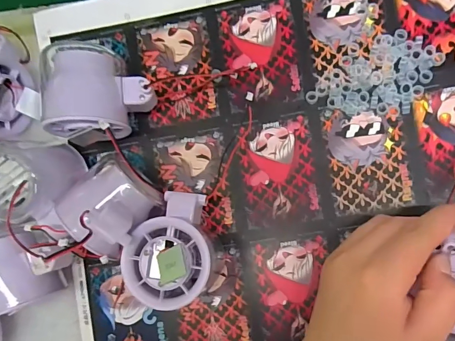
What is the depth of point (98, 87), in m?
0.257
